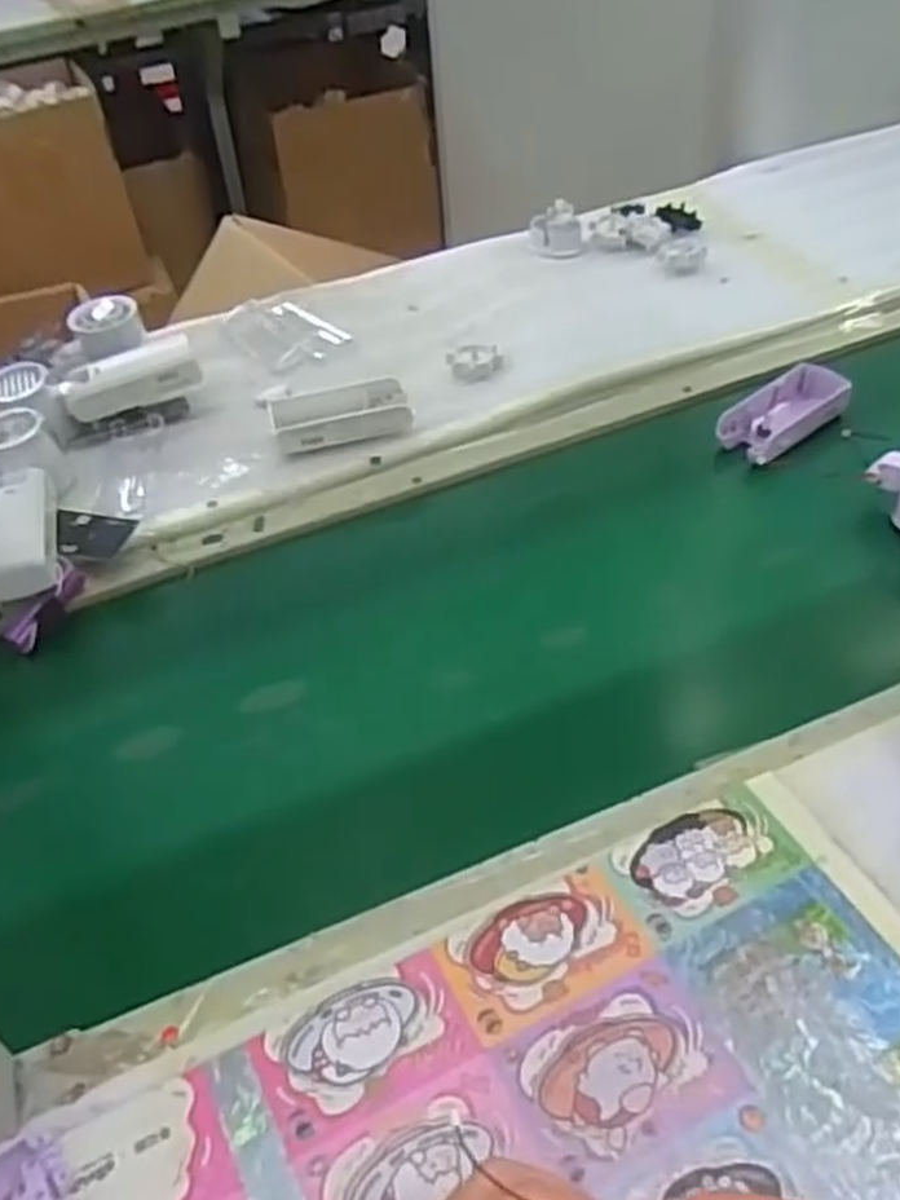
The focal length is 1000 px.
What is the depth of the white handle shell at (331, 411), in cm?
78.0
